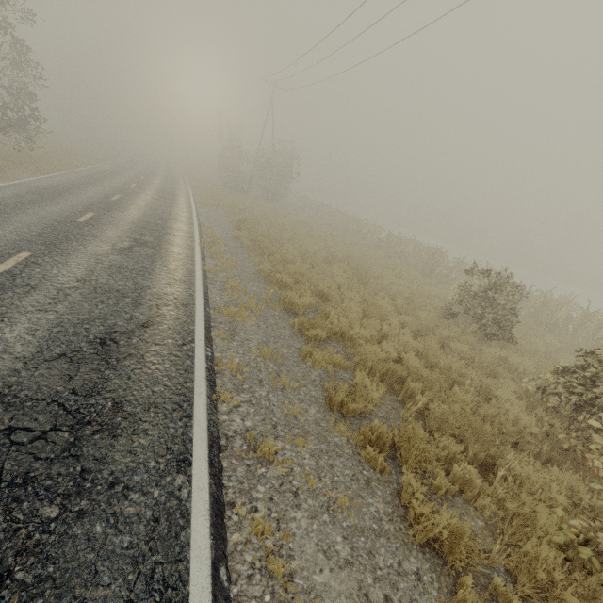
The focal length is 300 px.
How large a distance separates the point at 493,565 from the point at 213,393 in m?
3.89

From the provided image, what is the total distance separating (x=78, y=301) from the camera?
17.9 feet

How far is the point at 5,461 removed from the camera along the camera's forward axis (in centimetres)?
276

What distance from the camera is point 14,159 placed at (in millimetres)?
16844

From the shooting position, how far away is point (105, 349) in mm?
4523

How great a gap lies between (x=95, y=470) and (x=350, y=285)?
877 cm

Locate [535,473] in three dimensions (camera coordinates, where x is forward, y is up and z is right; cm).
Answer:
(419, -239, 325)

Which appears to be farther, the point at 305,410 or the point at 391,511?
the point at 305,410

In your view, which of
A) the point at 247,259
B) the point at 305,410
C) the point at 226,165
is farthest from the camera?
the point at 226,165

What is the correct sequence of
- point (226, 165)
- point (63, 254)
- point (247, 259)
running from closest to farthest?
point (63, 254), point (247, 259), point (226, 165)

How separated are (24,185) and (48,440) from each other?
573 inches

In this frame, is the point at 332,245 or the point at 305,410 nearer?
the point at 305,410

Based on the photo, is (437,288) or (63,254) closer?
(63,254)

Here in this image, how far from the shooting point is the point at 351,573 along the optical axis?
288cm

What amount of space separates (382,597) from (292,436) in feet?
6.19

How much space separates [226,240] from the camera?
13.6 m

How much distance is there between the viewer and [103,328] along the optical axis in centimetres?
496

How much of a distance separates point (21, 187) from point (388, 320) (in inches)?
598

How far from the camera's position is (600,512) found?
15.0ft

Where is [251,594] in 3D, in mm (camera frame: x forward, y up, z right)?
(2516, -2441, -421)

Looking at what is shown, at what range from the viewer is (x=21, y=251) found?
6.68 m

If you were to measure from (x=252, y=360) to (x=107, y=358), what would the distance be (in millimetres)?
2287
